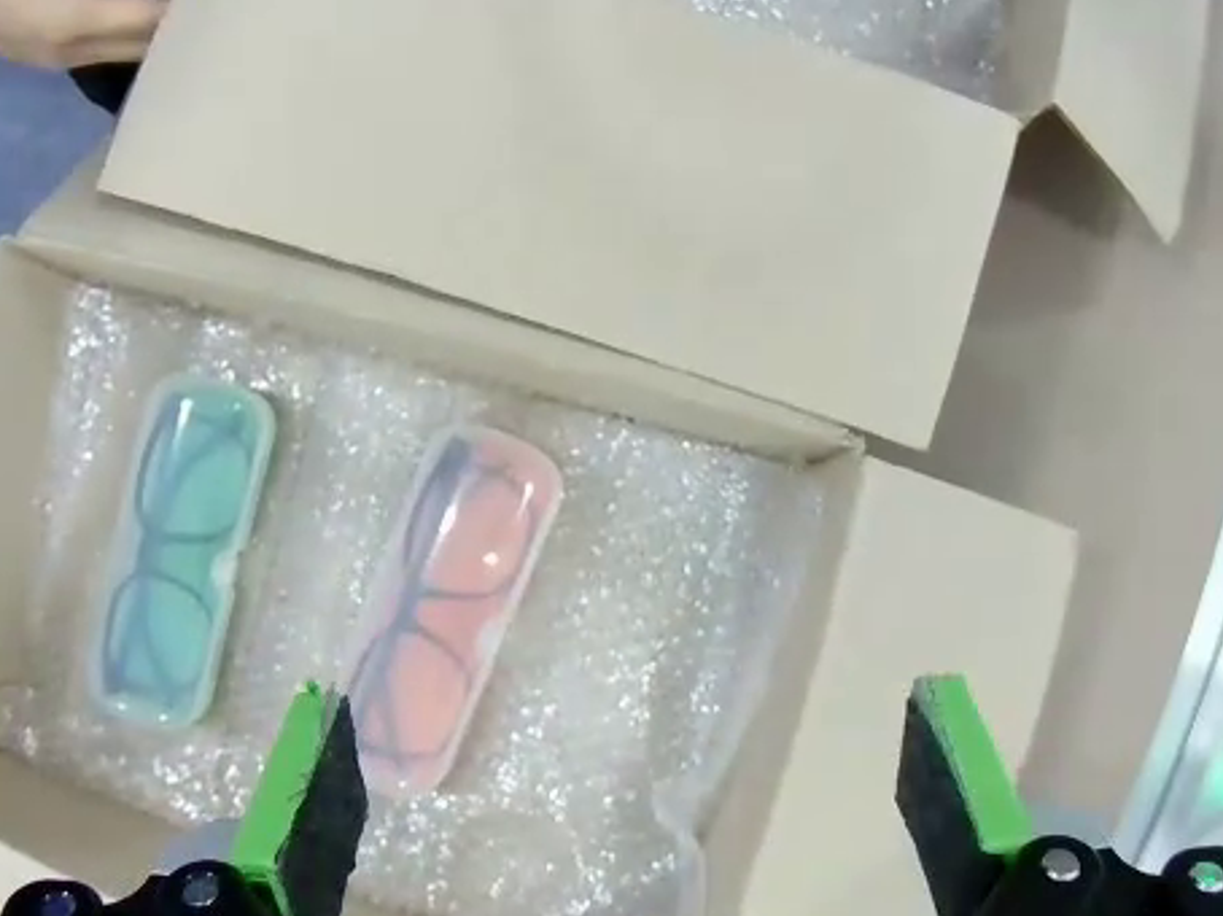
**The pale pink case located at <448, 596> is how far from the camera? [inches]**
17 in

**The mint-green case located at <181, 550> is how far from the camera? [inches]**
17 in

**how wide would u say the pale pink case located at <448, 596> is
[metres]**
0.06 m

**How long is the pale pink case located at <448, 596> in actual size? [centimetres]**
17 cm

